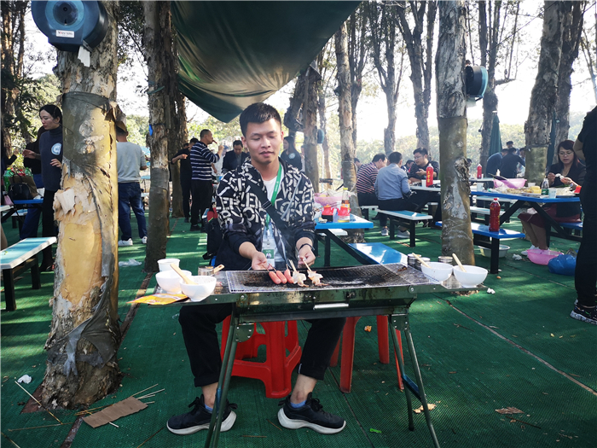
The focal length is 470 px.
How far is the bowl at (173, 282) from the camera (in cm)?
148.0
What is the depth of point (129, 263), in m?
4.841
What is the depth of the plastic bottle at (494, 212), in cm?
450.0
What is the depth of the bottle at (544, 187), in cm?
490.0
